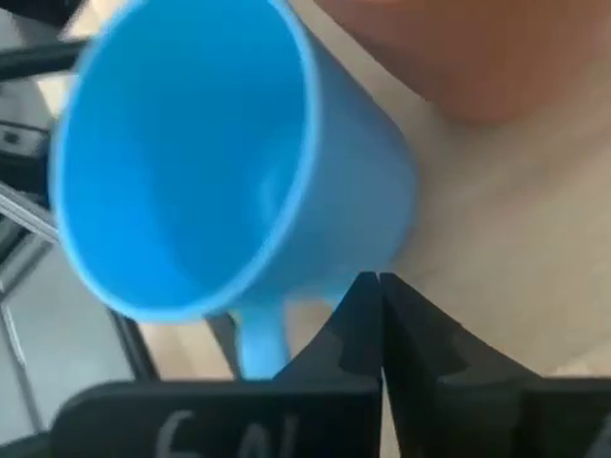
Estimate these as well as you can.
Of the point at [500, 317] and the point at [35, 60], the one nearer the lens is the point at [500, 317].
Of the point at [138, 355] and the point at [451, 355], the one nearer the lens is the point at [451, 355].
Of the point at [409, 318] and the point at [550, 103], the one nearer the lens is the point at [409, 318].
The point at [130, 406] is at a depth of 37 millimeters.
